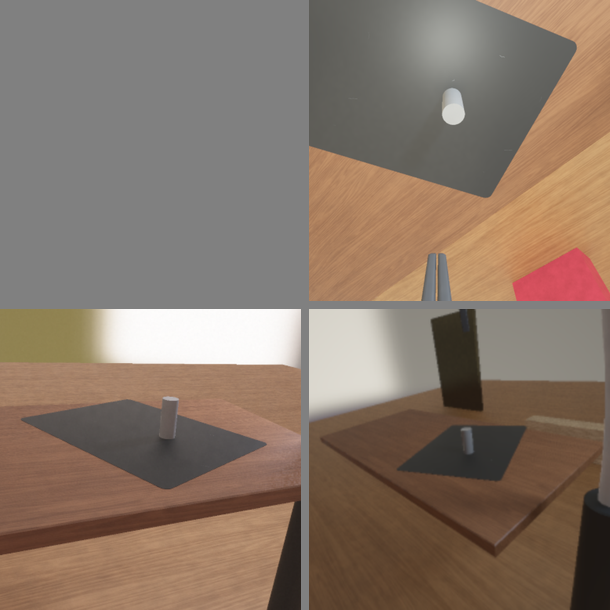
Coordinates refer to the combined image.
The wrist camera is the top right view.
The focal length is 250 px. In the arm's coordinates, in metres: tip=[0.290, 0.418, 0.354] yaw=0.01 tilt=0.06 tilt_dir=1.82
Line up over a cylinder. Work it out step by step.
Cylinder: pixel (452, 106)
Spot straight below the gripper: (441, 80)
Offset right in the picture ≈ 0.016 m
Offset up in the picture ≈ -0.017 m
Picture right, in the arm's axes = (cos(yaw), sin(yaw)) = (cos(0.01), sin(0.01)) = (1.000, 0.010)
Picture up, in the arm's axes = (-sin(yaw), cos(yaw)) = (-0.010, 1.000)
Move = offset right * picture right + offset up * picture up = 0.016 * (1.000, 0.010) + (-0.017) * (-0.010, 1.000) = (0.016, -0.017) m
Goal = tip + move = (0.290, 0.418) + (0.016, -0.017) = (0.306, 0.401) m
Length of the move = sqrt(0.016^2 + (-0.017)^2) = 0.023 m
Lined up before moving (within 0.02 m)? 0.023 >= 0.02, so no
